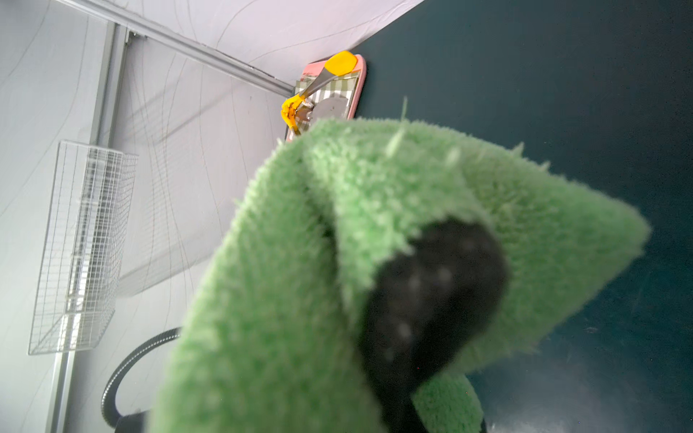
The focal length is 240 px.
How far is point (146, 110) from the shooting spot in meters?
0.590

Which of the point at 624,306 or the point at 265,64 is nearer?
the point at 624,306

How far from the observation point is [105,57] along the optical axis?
526mm

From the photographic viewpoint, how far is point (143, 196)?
610mm

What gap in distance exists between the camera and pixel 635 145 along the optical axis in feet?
0.520

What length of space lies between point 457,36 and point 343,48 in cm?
31.1

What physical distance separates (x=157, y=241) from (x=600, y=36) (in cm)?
85.4

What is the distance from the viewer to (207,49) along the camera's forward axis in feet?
2.004

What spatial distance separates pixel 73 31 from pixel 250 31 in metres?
0.358

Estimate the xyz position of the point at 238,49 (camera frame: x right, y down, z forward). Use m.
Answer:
(-0.279, -0.379, 0.603)

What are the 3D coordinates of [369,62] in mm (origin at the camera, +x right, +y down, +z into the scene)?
(34, -243, 421)

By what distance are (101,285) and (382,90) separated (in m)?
0.746

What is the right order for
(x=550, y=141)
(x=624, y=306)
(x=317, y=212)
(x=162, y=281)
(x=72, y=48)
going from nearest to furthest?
(x=317, y=212) < (x=624, y=306) < (x=550, y=141) < (x=72, y=48) < (x=162, y=281)

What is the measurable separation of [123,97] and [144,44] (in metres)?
0.128

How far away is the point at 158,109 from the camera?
1.972 feet

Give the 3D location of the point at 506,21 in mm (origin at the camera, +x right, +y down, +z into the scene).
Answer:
(154, -176, 239)

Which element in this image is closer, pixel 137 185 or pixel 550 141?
pixel 550 141

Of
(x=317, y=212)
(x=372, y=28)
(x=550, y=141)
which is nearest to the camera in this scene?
(x=317, y=212)

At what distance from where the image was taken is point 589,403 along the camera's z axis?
158 millimetres

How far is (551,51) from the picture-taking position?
0.204 m

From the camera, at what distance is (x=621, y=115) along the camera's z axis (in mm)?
166

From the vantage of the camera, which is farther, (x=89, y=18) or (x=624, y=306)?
(x=89, y=18)

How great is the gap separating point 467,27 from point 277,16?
1.203 feet
